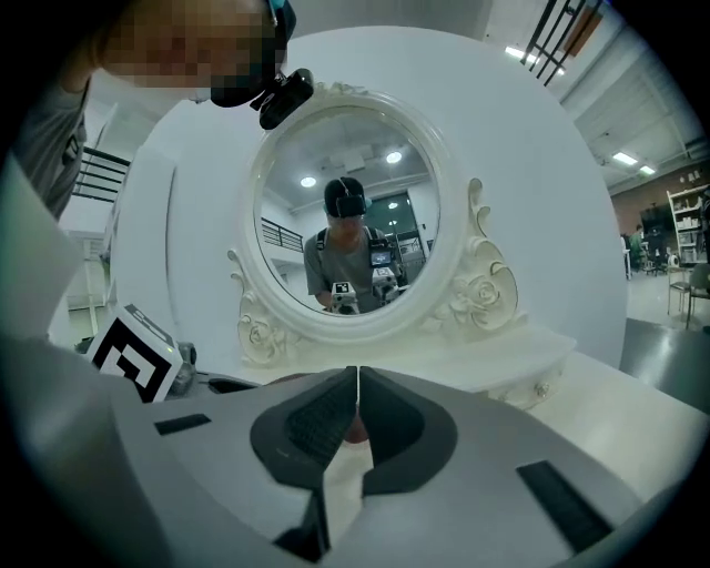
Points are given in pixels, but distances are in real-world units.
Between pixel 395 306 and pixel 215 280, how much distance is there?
0.555 metres

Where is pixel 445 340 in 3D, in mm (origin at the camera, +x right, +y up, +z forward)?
(167, -103, 307)

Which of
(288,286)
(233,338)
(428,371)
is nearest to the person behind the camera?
(428,371)

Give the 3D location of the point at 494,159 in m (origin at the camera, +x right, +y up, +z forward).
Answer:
(0.312, 0.303, 0.273)

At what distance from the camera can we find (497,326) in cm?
28.0

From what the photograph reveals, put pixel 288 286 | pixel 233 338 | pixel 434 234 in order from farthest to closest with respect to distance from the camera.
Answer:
pixel 233 338
pixel 288 286
pixel 434 234

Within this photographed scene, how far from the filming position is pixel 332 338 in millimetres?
332

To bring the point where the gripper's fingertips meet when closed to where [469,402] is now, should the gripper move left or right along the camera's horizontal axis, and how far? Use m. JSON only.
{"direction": "right", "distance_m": 0.056}

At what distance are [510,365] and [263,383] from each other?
18.22 inches

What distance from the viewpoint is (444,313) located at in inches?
11.99

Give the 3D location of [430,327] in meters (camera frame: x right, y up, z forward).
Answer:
(0.136, -0.077, 0.311)

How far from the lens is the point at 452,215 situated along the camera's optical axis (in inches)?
11.57

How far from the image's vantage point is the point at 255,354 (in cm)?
38.1

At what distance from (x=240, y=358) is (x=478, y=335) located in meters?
0.649

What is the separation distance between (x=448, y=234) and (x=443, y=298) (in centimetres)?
12.6

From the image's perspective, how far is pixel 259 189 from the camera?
15.14 inches

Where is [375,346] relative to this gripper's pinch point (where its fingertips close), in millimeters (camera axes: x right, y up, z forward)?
(36, -65, 224)

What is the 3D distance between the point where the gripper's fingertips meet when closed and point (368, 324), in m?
0.213

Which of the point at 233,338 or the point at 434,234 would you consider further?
the point at 233,338

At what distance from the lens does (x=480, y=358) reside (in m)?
0.237

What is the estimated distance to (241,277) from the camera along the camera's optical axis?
1.228 feet

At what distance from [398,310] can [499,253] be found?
23.6cm

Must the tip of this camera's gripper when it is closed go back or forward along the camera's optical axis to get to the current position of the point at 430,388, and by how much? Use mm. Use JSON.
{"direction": "back", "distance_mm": 31}

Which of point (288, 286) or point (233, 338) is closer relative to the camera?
point (288, 286)

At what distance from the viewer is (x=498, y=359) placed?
21.5 centimetres

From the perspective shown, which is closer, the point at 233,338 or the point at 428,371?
the point at 428,371
